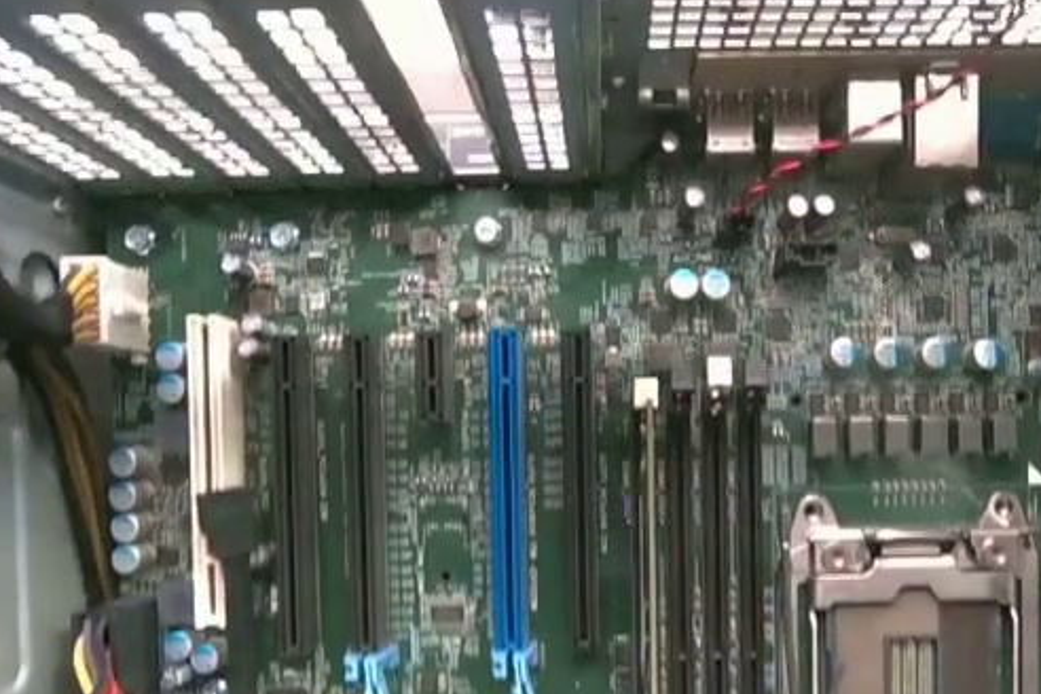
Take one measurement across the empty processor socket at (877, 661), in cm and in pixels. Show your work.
True size: about 7.5 cm
Edge pixels: (788, 663), (1039, 660)
Apparent size = sqrt((1039 - 788)^2 + (663 - 660)^2) = 251 px
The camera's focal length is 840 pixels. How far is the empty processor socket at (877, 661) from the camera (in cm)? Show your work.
Distance from the camera = focal length * true size / apparent size = 840 * 7.5 / 251 = 25.1 cm
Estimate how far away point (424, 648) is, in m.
0.246
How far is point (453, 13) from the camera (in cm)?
14.9
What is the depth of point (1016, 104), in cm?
23.4
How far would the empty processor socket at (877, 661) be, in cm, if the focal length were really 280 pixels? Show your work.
Distance from the camera = focal length * true size / apparent size = 280 * 7.5 / 251 = 8.4 cm
